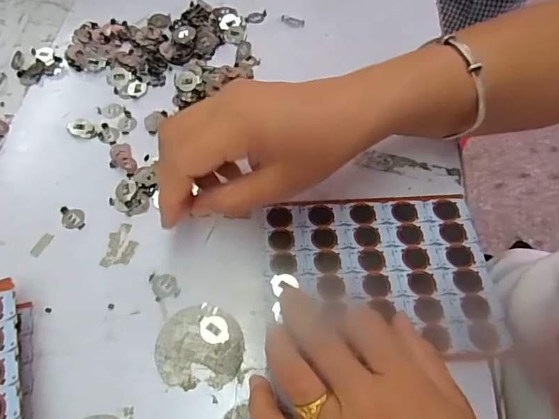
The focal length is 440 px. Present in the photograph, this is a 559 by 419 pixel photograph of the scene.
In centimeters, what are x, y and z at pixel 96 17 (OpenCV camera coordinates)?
(-18.1, -19.0, 42.8)

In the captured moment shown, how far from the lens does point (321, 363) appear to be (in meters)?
0.24

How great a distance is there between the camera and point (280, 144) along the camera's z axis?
9.73 inches

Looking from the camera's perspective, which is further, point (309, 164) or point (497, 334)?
point (497, 334)

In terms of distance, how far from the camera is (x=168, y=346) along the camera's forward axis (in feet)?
0.89

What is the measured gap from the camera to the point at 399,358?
225 mm

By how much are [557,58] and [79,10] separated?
1.385 feet

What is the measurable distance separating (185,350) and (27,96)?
0.27 metres

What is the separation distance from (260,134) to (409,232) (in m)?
0.14

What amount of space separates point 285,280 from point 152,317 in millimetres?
90

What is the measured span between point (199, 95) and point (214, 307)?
187 millimetres

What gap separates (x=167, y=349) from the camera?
271 millimetres

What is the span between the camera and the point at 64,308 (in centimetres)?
28.0

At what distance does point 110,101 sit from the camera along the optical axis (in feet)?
1.23

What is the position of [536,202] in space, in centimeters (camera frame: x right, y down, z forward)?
(72.5, -2.1, 130.8)

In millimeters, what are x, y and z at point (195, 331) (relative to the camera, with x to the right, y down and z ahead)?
(-55, 78, 278)

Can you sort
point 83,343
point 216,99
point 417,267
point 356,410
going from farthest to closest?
point 417,267 > point 83,343 > point 216,99 > point 356,410

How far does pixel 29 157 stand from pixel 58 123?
3.8 cm

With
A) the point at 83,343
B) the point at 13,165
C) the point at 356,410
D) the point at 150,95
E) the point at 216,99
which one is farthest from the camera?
the point at 150,95

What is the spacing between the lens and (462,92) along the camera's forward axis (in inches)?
11.50

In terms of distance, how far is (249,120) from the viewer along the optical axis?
0.24 meters

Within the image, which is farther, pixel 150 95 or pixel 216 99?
pixel 150 95

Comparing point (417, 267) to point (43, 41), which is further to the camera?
point (43, 41)
